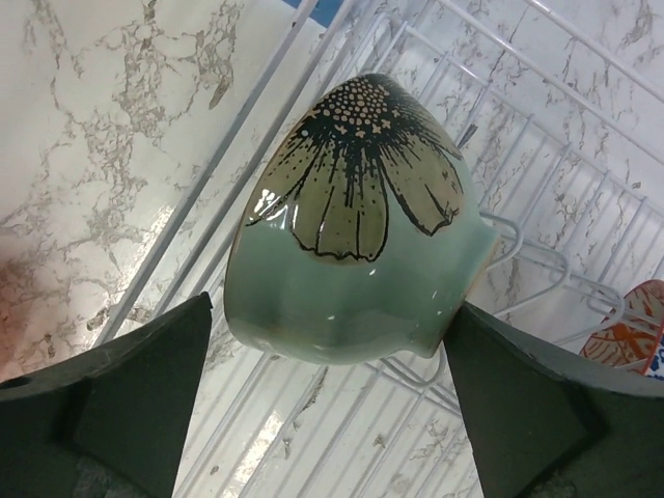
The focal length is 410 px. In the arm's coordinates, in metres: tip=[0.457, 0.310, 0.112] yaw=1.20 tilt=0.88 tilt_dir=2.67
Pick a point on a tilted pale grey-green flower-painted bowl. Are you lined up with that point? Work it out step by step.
Tilted pale grey-green flower-painted bowl: at (353, 270)
Spot straight below the gripper: (324, 306)
Offset right in the picture ≈ 0.005 m
Offset up in the picture ≈ 0.015 m
Picture right, in the arm's axes = (cos(yaw), sin(yaw)) = (cos(1.20), sin(1.20)) = (0.362, 0.932)
Picture up, in the arm's axes = (-sin(yaw), cos(yaw)) = (-0.932, 0.362)
Move = offset right × picture right + offset up × picture up = 0.005 × (0.362, 0.932) + 0.015 × (-0.932, 0.362) = (-0.012, 0.010) m
Goal = tip + move = (0.457, 0.310) + (-0.012, 0.010) = (0.445, 0.320) m
Length of the move = √((-0.012)² + 0.010²) = 0.016 m
Lined up (within 0.02 m)? 0.016 < 0.02, so yes
